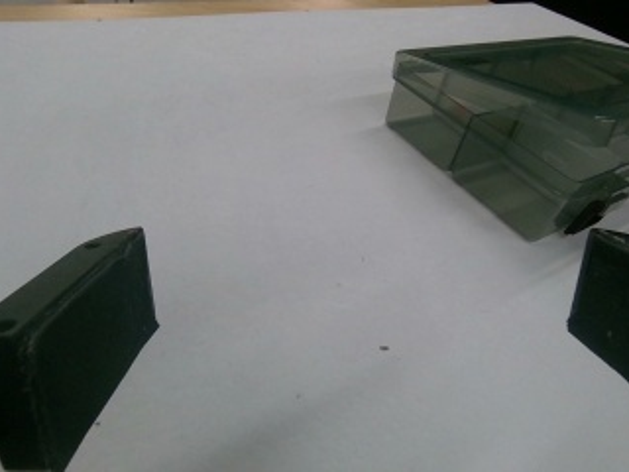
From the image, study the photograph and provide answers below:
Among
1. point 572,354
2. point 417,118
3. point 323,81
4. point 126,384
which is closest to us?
point 126,384

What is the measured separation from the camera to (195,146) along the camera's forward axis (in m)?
0.240

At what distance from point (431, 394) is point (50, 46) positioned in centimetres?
33.0

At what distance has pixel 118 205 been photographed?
0.197 metres

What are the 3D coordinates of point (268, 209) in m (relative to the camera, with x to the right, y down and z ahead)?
(-0.023, -0.013, 0.212)

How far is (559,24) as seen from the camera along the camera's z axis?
0.553 metres

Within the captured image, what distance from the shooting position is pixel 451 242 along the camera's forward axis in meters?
0.215

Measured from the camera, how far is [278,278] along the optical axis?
0.597ft

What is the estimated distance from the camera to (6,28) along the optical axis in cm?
30.5

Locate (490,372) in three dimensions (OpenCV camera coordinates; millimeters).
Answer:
(68, 53, 164)

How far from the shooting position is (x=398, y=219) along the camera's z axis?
8.73 inches

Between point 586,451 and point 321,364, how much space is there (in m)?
0.097

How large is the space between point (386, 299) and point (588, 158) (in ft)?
0.445

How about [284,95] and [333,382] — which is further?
[284,95]

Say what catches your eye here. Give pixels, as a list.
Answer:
- box (569, 118)

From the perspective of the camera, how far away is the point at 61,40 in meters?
0.307

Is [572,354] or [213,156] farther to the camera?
[213,156]
